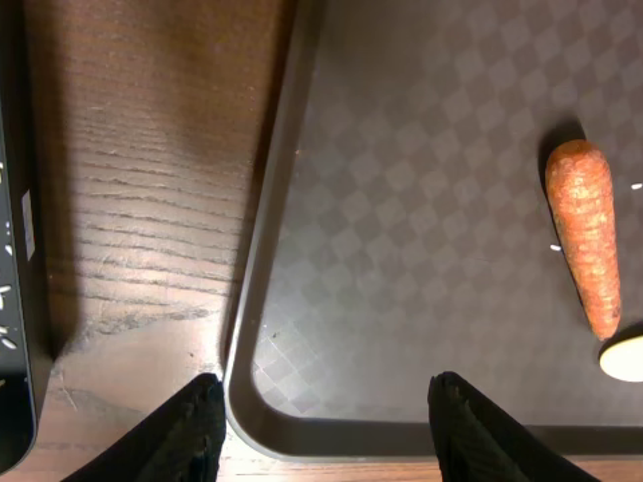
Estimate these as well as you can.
With x increasing rightward, is the step dx from the carrot to the image centre positive?
A. no
B. yes
Answer:
A
Should a hand pushing the carrot toward the gripper rest on its left side, camera's view?
A. yes
B. no
Answer:
B
